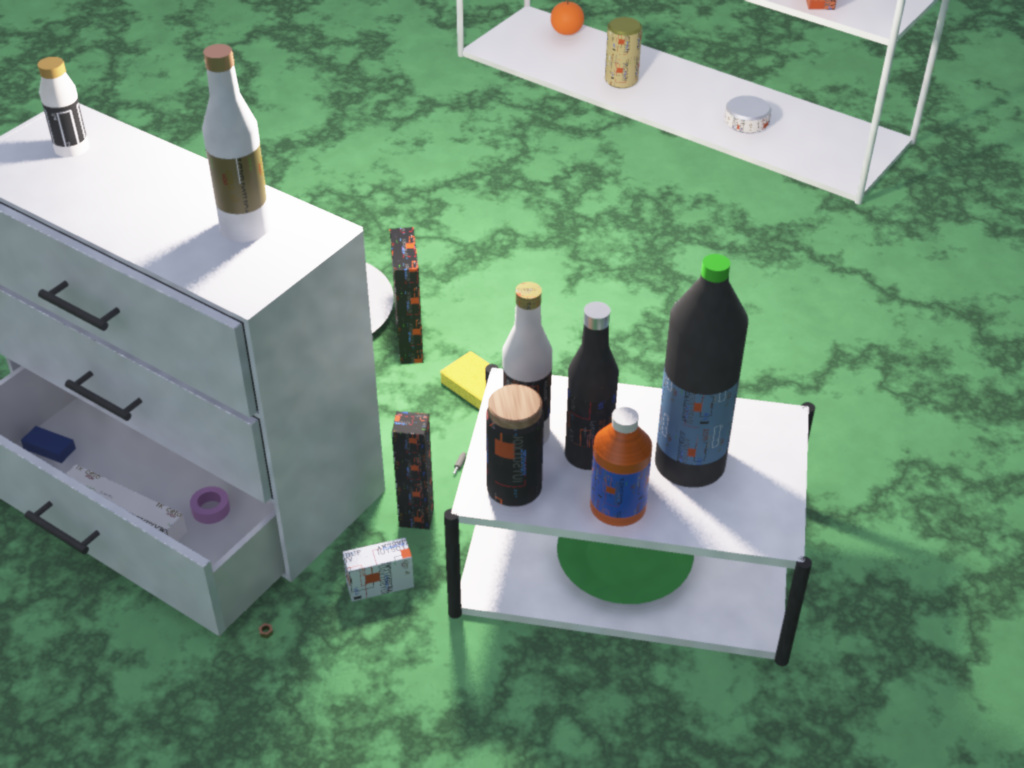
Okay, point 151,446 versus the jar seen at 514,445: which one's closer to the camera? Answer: the jar seen at 514,445
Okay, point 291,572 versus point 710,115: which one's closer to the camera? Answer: point 291,572
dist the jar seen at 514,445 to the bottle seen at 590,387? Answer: ~0.11 metres
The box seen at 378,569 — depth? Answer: ~1.75 metres
